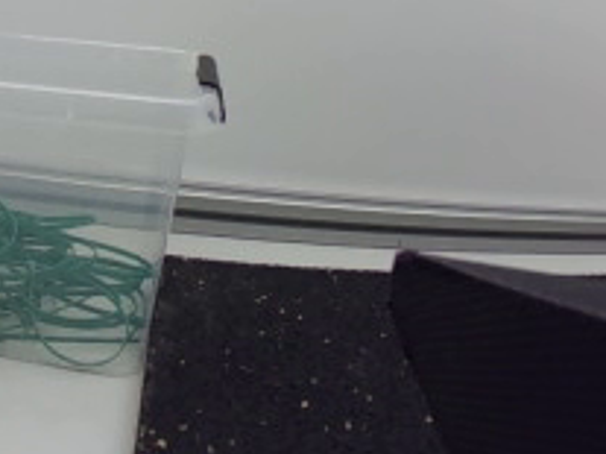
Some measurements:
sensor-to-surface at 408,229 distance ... 65.3 centimeters.
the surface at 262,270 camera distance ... 52.8 centimeters.
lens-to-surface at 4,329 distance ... 36.2 centimeters.
